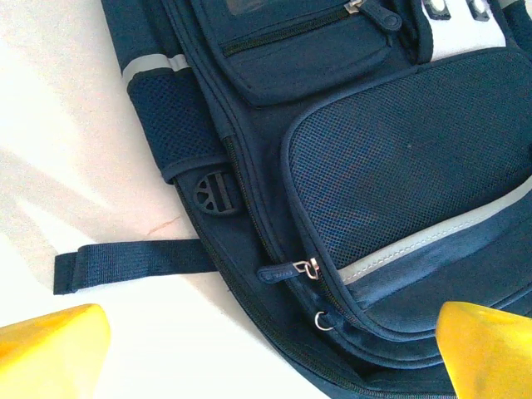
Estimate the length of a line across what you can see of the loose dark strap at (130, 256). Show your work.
Real size ≈ 2.4 cm
Opposite edges: (129, 242), (134, 279)
Apparent size = √((134 - 129)² + (279 - 242)²) = 37 px
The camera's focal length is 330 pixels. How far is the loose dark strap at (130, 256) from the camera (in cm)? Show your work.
Depth = focal length · real size / apparent size = 330 · 2.4 / 37 = 21.4 cm
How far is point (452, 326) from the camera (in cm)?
8.6
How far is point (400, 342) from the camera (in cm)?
20.1
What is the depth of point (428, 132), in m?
0.218
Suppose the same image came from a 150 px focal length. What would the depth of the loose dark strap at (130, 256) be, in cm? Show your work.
Depth = focal length · real size / apparent size = 150 · 2.4 / 37 = 9.7 cm
